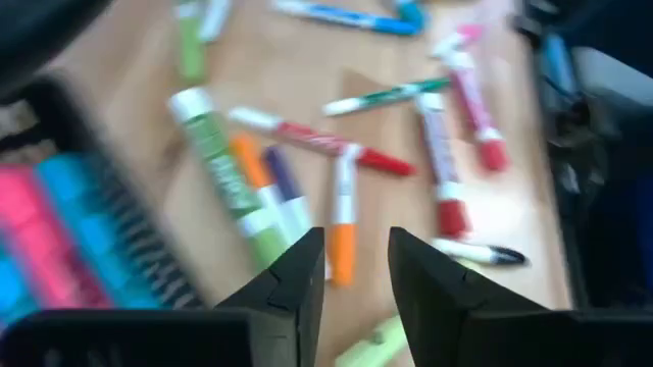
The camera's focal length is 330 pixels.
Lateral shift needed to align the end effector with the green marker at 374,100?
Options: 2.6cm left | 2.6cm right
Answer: 2.6cm right
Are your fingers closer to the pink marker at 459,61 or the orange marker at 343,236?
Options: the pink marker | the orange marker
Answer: the orange marker
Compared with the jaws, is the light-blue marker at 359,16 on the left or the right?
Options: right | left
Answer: right
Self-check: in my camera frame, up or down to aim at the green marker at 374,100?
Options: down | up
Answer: up
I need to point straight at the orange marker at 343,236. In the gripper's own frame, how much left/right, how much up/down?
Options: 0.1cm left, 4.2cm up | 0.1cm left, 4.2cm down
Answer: 0.1cm left, 4.2cm down
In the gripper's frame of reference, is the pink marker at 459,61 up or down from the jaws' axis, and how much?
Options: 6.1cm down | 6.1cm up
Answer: 6.1cm up
